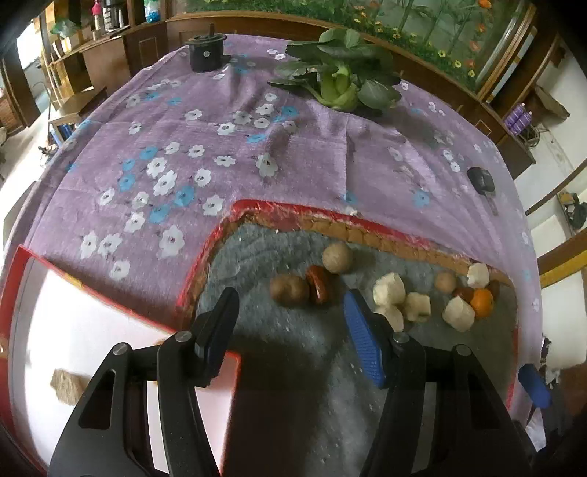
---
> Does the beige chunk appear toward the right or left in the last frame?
right
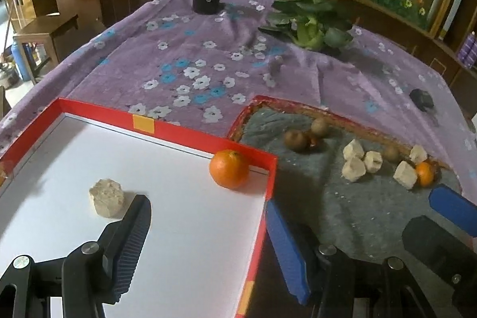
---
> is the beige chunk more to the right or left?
left
